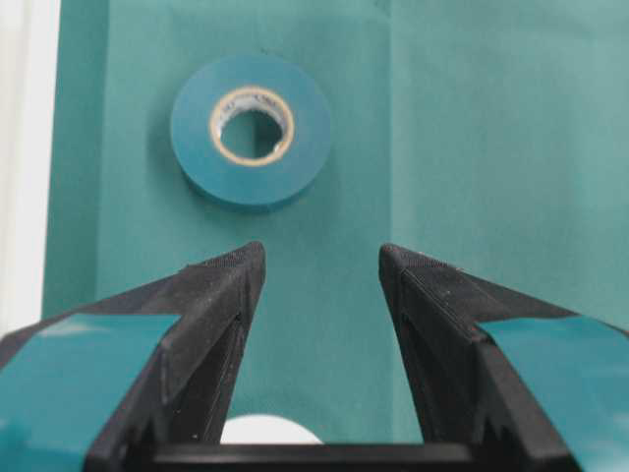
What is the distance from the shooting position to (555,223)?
30.1 cm

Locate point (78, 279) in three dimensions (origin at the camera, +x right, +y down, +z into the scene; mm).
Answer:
(-99, 21, 274)

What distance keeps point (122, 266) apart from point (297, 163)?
90 mm

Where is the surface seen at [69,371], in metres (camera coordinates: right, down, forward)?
(-0.031, 0.019, 0.083)

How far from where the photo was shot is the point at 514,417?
7.1 centimetres

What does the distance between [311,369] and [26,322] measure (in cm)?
11.8

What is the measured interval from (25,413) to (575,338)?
72mm

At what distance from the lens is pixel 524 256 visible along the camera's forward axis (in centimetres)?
29.6

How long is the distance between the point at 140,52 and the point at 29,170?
9.2cm

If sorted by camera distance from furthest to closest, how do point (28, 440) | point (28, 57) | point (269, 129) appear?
point (269, 129) → point (28, 57) → point (28, 440)

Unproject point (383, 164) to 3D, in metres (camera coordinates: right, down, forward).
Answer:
(0.038, -0.032, 0.300)

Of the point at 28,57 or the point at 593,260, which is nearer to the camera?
the point at 28,57

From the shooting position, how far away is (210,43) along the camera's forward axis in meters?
0.308

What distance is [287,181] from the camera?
0.276 metres

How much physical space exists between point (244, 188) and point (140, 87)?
7.6 centimetres

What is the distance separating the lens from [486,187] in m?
0.302

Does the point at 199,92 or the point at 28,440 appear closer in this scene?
the point at 28,440

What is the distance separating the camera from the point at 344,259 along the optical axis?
0.945 feet

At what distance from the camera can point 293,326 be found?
0.916 ft

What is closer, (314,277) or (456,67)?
(314,277)

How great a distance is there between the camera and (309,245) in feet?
0.945

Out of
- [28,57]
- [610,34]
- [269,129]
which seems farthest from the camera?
[610,34]

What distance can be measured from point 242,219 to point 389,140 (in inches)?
3.21
